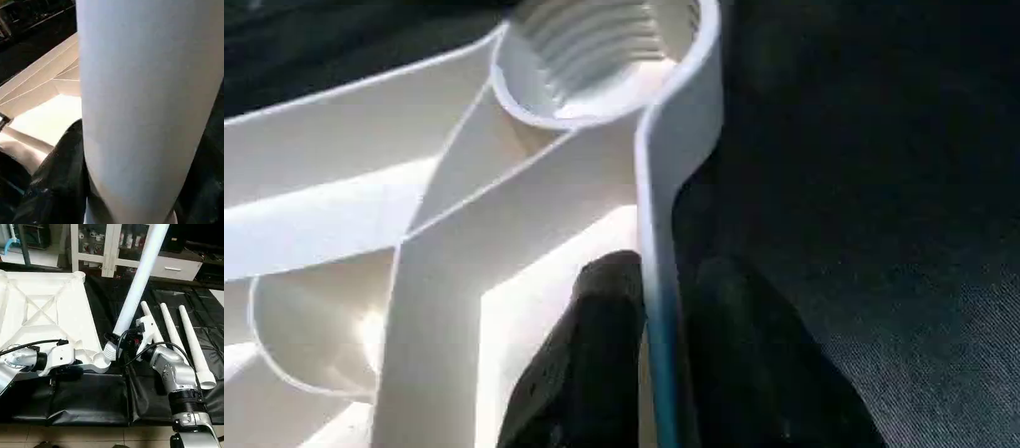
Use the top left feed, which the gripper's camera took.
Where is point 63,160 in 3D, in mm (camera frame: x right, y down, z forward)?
(-17, 17, 68)

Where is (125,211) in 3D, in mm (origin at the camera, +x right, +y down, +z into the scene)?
(5, 36, 71)

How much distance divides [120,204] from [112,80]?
0.150 feet

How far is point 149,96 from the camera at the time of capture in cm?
4.9

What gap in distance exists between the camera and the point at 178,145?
0.190 feet

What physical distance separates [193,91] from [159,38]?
0.017m

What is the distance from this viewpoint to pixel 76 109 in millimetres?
341

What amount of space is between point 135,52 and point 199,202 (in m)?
0.056

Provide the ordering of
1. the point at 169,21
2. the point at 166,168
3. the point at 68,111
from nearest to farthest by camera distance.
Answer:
the point at 169,21, the point at 166,168, the point at 68,111

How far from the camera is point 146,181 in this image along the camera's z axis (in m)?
0.063

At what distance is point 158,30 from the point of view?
0.135ft

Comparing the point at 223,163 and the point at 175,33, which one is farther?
the point at 223,163

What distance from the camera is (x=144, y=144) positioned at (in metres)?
0.056

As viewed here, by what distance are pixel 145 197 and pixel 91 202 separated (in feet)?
0.079

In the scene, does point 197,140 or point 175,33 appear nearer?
point 175,33

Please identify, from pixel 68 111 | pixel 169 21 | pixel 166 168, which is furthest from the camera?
pixel 68 111

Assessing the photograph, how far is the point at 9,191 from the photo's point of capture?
0.731 feet

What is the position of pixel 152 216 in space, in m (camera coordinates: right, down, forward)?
(0.015, 0.040, 0.074)

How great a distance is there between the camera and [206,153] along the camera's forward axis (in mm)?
70

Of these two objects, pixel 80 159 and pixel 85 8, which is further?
pixel 80 159

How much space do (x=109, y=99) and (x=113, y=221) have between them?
2.02 inches

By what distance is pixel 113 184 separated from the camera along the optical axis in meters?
0.066

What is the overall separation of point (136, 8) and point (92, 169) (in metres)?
0.052
